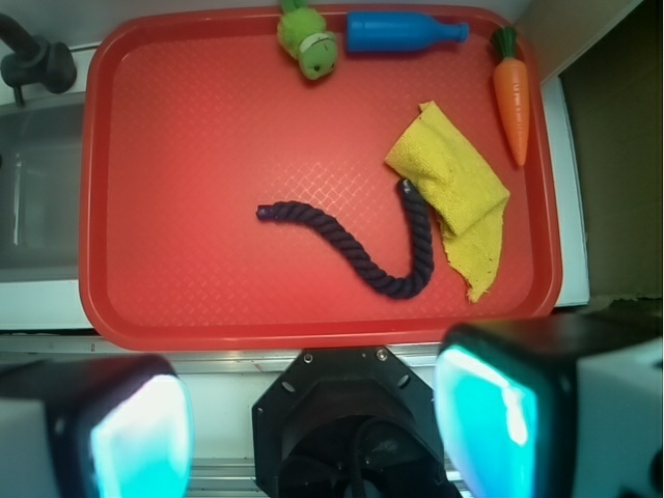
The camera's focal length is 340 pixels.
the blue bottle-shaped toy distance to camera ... 28.1 centimetres.
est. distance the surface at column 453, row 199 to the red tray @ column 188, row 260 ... 22.2 centimetres.
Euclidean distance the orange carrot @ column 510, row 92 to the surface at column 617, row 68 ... 8.6 centimetres.
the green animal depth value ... 27.5 centimetres.
